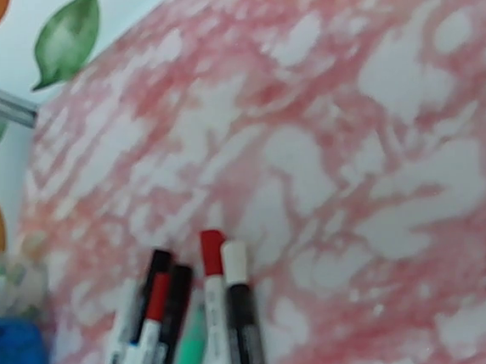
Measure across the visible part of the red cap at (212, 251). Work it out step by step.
Actual span ≈ 3.3 cm
Opposite edges: (212, 229), (212, 275)
Span in pixels = 275 - 229 = 46 px
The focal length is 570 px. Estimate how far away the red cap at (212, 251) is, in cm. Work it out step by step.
Distance from the camera = focal length * actual span / span in pixels = 570 * 3.3 / 46 = 40.9 cm
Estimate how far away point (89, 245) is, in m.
0.580
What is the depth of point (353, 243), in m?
0.320
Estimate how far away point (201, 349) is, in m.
0.391
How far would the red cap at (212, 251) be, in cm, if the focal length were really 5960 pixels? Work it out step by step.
Distance from the camera = focal length * actual span / span in pixels = 5960 * 3.3 / 46 = 427.6 cm
